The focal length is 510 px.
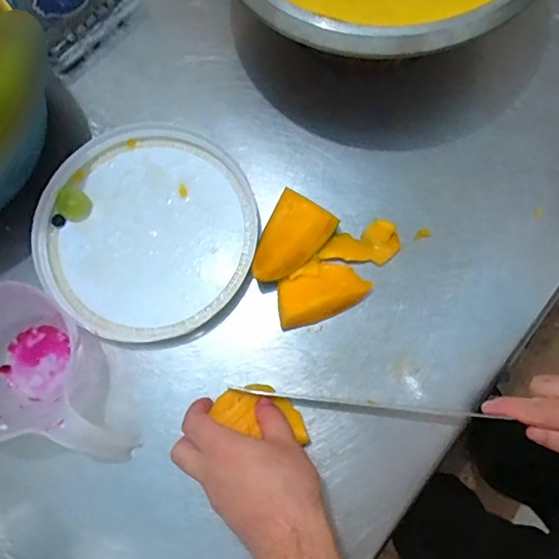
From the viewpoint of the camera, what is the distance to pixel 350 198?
490 millimetres

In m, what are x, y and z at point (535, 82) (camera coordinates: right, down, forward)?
(0.261, -0.200, 0.517)

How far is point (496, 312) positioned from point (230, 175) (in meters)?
0.278

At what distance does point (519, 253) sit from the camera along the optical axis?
1.552 ft

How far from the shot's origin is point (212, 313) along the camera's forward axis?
46.5 centimetres

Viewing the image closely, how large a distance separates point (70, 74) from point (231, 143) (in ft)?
0.607

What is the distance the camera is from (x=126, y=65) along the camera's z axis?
525mm

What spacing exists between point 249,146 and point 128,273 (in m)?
0.170

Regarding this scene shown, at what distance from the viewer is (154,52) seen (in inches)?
20.85

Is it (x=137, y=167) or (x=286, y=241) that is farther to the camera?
(x=137, y=167)

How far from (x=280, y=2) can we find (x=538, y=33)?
0.309 meters

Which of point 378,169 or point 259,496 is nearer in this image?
point 259,496

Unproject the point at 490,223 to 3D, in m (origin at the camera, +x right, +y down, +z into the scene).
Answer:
(0.199, -0.053, 0.478)

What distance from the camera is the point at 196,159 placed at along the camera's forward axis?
49.5 cm

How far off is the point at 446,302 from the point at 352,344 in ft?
0.307

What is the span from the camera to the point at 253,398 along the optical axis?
16.91 inches

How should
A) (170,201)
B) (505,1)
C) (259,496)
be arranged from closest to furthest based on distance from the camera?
(259,496)
(505,1)
(170,201)

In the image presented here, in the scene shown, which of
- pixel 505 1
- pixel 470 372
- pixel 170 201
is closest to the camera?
pixel 505 1

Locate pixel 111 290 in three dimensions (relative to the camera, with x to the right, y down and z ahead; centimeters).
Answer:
(-15.7, 1.0, 47.5)

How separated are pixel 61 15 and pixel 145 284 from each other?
27.9cm

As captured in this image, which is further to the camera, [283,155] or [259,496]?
[283,155]

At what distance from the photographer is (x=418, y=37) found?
375 mm

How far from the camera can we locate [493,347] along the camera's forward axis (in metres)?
0.453
